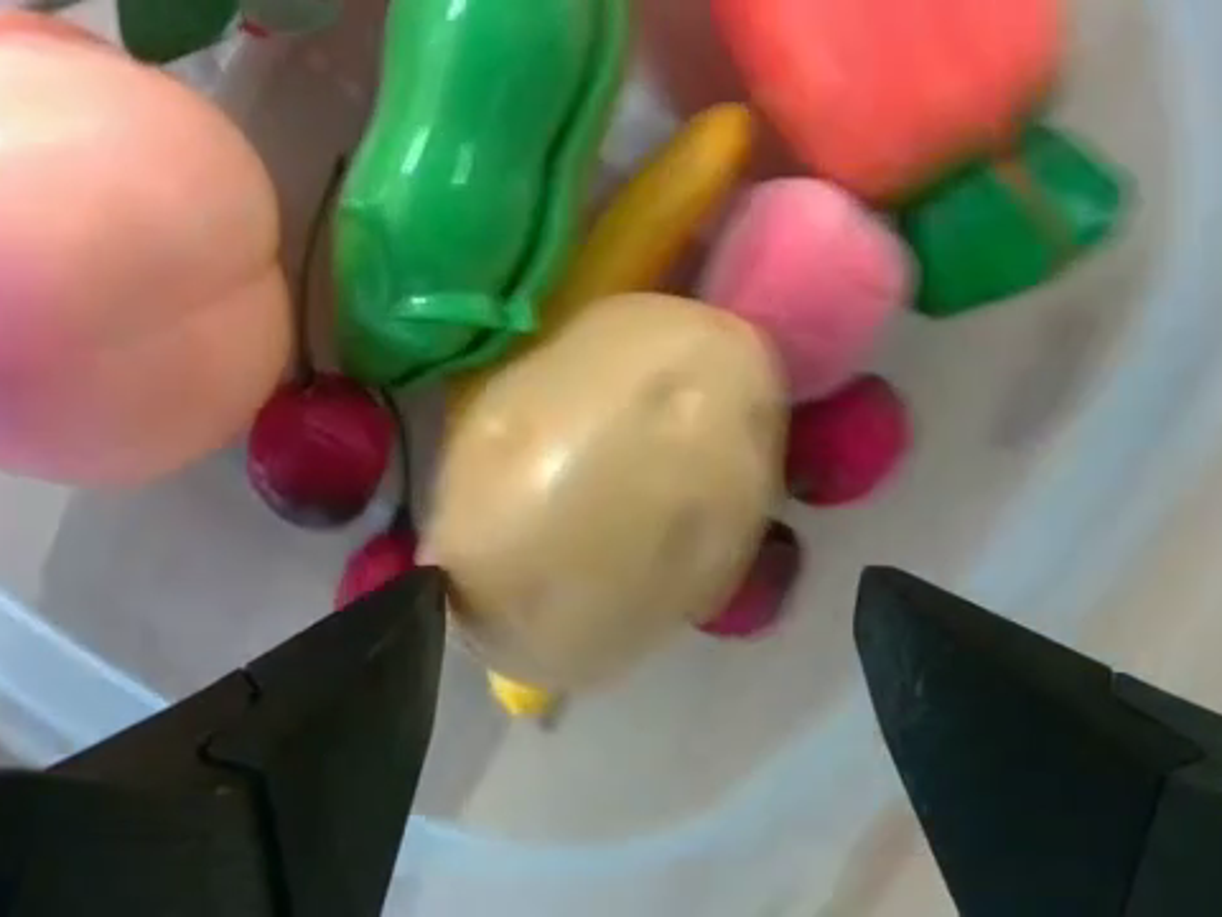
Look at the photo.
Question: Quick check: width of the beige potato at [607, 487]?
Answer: 5.1 centimetres

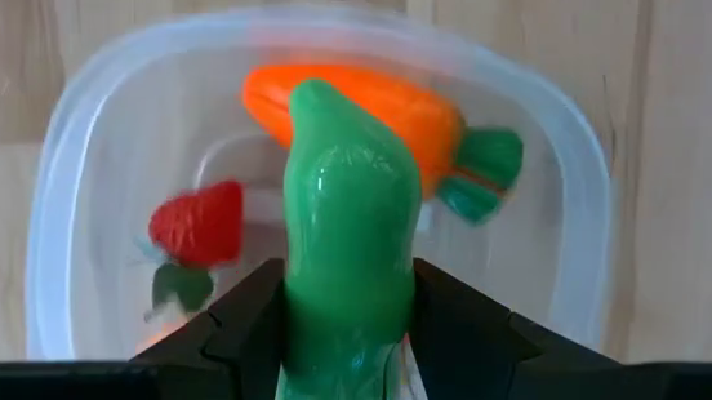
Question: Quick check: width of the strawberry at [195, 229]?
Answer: 2.9 centimetres

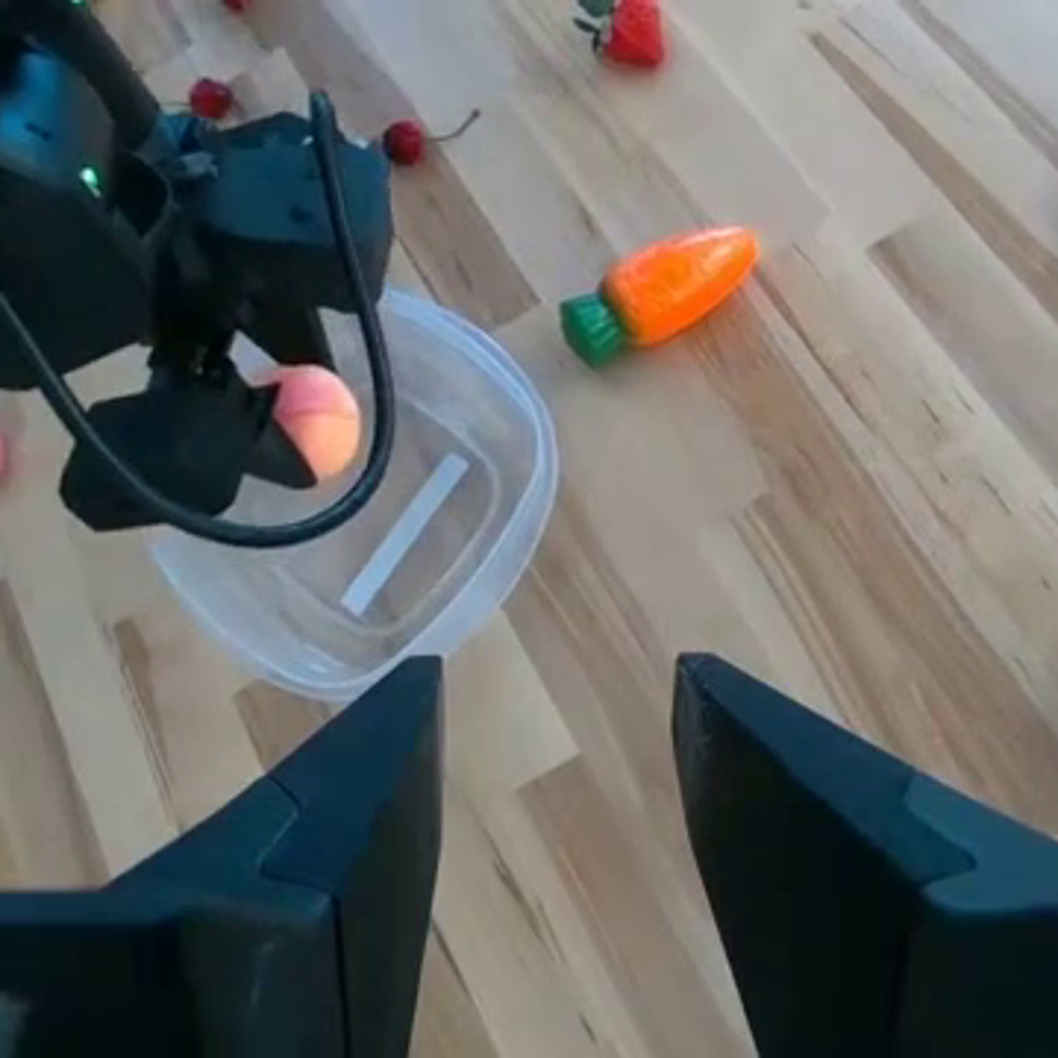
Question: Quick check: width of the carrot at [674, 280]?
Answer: 3.8 centimetres

